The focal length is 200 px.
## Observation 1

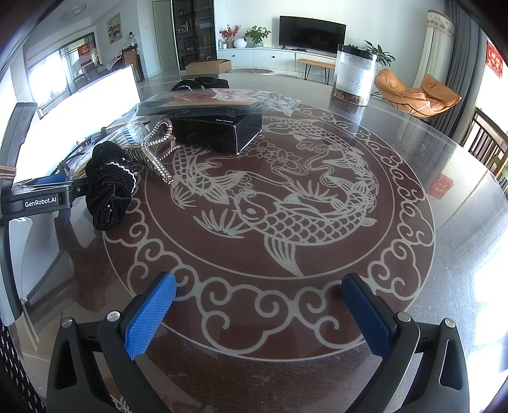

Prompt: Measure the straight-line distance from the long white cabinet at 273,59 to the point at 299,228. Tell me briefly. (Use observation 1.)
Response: The distance is about 284.6cm.

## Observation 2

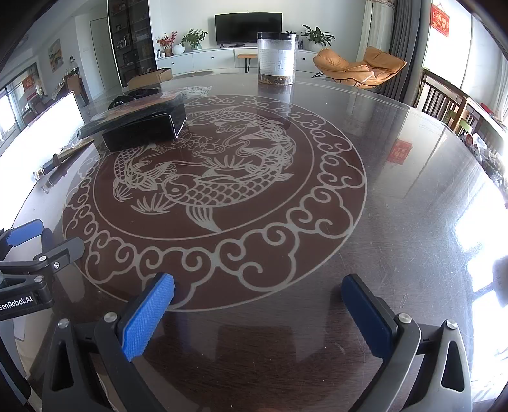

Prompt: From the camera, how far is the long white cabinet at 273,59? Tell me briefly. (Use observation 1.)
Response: That's 199.1cm.

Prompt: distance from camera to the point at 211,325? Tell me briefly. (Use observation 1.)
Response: Depth: 9.9cm.

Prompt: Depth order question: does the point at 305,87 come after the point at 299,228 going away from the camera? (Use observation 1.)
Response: Yes

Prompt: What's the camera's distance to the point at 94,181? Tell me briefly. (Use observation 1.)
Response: It's roughly 11.9cm from the lens.

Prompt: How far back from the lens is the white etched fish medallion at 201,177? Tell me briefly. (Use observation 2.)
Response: That's 17.0cm.

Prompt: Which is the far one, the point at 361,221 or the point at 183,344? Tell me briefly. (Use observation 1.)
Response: The point at 361,221 is more distant.

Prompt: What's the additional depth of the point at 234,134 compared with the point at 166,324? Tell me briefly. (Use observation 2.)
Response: About 12.3cm further away.

